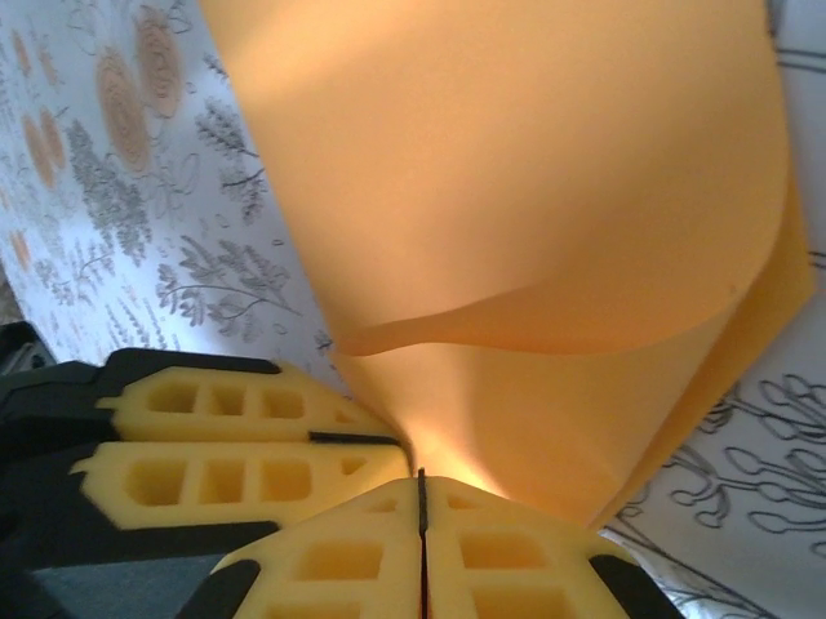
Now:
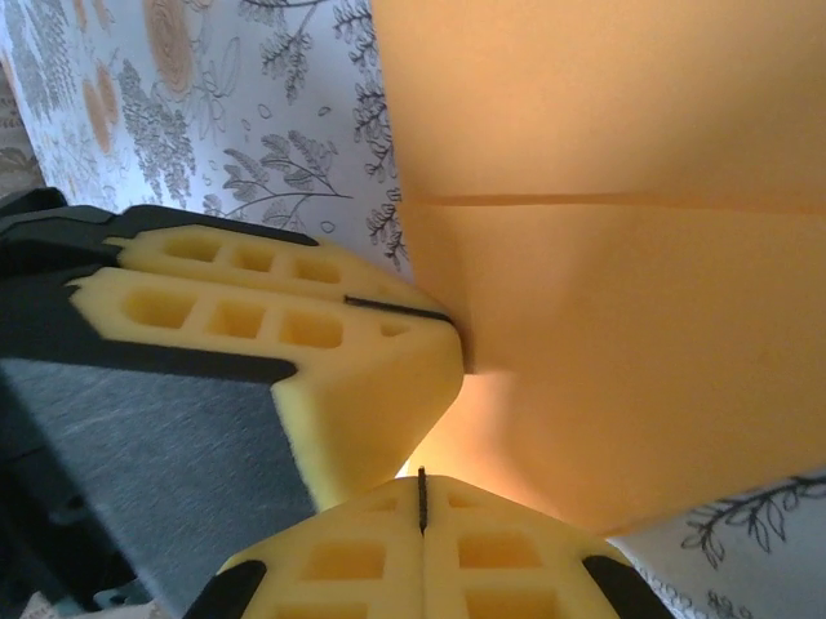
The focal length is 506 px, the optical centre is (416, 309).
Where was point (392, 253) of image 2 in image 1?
[335, 367]
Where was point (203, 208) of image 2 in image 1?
[158, 274]
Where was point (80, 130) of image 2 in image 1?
[17, 157]
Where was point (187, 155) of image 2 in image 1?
[142, 224]
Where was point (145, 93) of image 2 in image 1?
[97, 156]
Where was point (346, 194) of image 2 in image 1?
[297, 310]
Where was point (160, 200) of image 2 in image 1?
[111, 250]
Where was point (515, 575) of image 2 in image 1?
on the gripper
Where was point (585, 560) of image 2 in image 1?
on the gripper
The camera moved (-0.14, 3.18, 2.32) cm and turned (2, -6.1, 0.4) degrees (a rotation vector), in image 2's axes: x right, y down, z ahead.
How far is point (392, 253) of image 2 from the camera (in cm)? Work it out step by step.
In image 1: (335, 367)
Lens distortion: small
With the camera's turn undone = (335, 367) rotated by (-2, 6.1, -0.4) degrees = (390, 385)
Disparity in y = 385 - 253 = 132 px
Pixels from centre = 385 - 309 = 76 px
Depth = (focal length * move down - pixels from centre * move ahead) / disparity = (506 * 3.18 - 76 * 2.32) / 132 = (1609.08 - 176.32) / 132 = 1432.76 / 132 = 10.9 cm
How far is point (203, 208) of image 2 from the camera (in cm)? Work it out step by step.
In image 1: (158, 274)
Lens distortion: small
With the camera's turn undone = (158, 274) rotated by (-2, 6.1, -0.4) degrees = (223, 294)
Disparity in y = 294 - 208 = 86 px
Pixels from centre = 294 - 309 = -15 px
Depth = (focal length * move down - pixels from centre * move ahead) / disparity = (506 * 3.18 - (-15) * 2.32) / 86 = (1609.08 - (-34.8)) / 86 = 1643.88 / 86 = 19.1 cm
